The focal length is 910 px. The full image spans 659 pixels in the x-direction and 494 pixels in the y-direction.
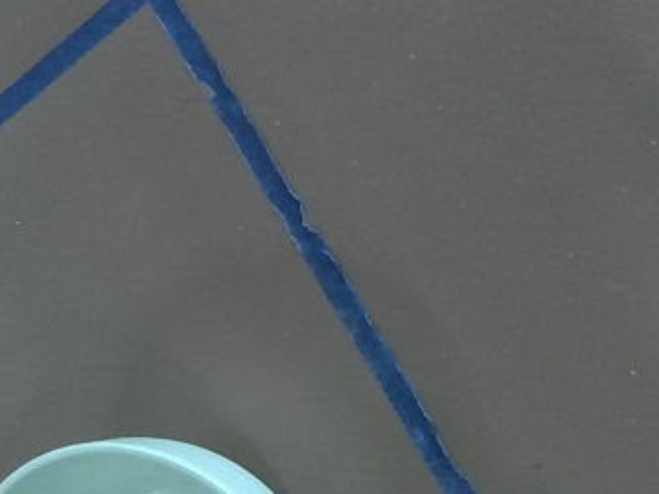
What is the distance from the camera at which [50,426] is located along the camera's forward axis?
13.93 inches

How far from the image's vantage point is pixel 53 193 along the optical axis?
0.34 metres

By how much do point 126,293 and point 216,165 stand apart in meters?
0.06

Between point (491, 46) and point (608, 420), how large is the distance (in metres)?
0.12

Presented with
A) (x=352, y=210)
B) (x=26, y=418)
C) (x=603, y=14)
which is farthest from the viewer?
(x=26, y=418)

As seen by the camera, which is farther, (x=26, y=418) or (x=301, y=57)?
(x=26, y=418)

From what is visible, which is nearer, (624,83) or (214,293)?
(624,83)

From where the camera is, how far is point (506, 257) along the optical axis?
0.30m

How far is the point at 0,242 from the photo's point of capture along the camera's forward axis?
0.35m

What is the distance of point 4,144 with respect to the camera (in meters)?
0.35

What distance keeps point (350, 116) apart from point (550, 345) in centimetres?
10.0

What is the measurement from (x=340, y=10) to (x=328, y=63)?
1.8cm

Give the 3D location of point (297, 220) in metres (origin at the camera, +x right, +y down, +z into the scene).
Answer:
(-0.011, -0.009, 0.316)

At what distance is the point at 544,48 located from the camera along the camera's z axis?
0.943ft

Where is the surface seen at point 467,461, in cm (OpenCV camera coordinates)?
(4.6, 7.2, 30.5)

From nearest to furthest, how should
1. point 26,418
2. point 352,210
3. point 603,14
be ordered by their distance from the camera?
point 603,14, point 352,210, point 26,418

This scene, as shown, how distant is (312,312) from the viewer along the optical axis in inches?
12.49

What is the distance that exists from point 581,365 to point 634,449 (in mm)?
31

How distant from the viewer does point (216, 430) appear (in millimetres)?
332

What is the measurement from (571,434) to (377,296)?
0.08 meters

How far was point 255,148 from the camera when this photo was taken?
0.32m

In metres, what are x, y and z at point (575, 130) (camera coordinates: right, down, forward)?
(0.076, -0.036, 0.287)

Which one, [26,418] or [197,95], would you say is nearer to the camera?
[197,95]
